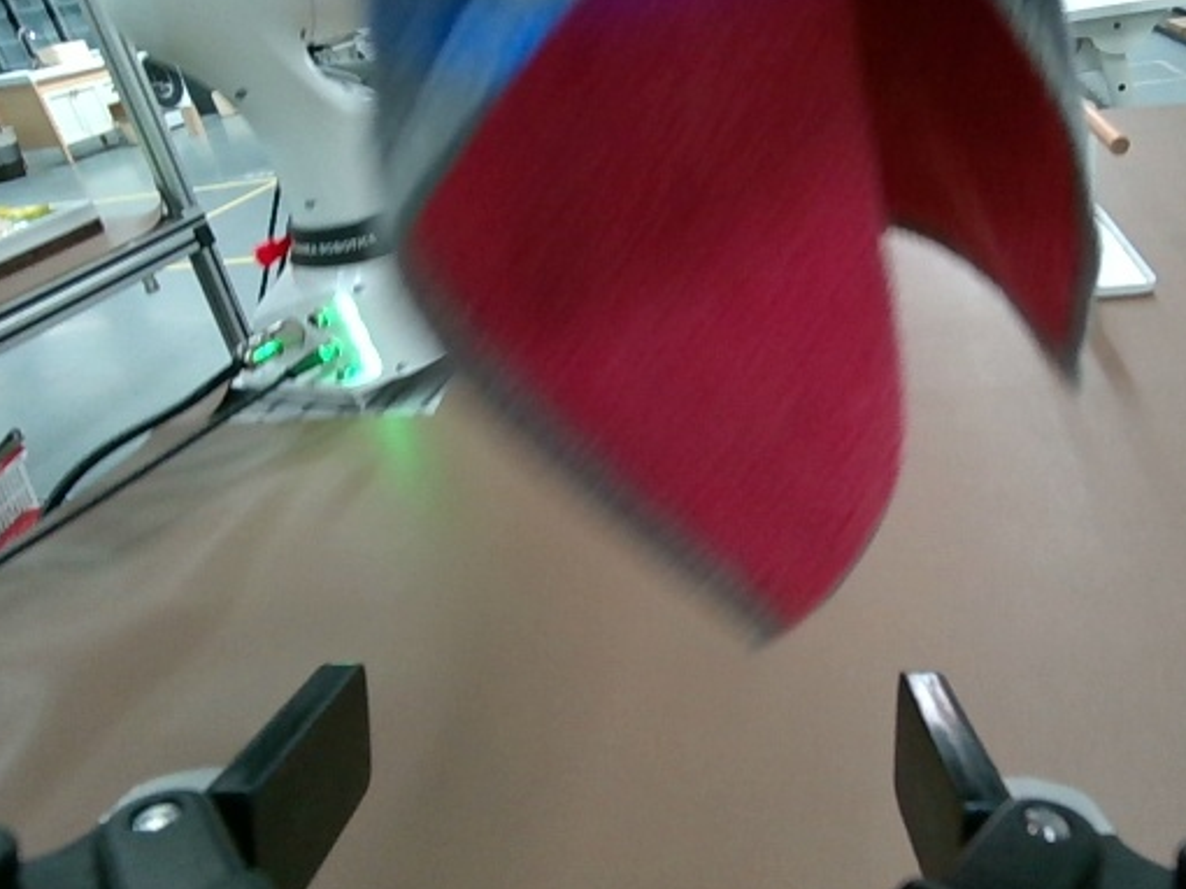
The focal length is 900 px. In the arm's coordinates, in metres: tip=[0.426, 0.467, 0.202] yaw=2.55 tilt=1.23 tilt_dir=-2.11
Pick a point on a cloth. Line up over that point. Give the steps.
Cloth: at (675, 266)
Spot straight below the gripper: (641, 689)
Error right in the picture ≈ 0.020 m
Error up in the picture ≈ 0.012 m
Picture right, in the arm's axes = (cos(yaw), sin(yaw)) = (cos(2.55), sin(2.55)) = (-0.830, 0.558)
Picture up, in the arm's axes = (-sin(yaw), cos(yaw)) = (-0.558, -0.830)
Move = error right · picture right + error up · picture up = 0.020 · (-0.830, 0.558) + 0.012 · (-0.558, -0.830) = (-0.023, 0.001) m
Target = tip + move = (0.426, 0.467) + (-0.023, 0.001) = (0.403, 0.468) m
Length of the move = √((-0.023)² + 0.001²) = 0.023 m
Already lined up (within 0.02 m)? 0.023 ≥ 0.02, so no
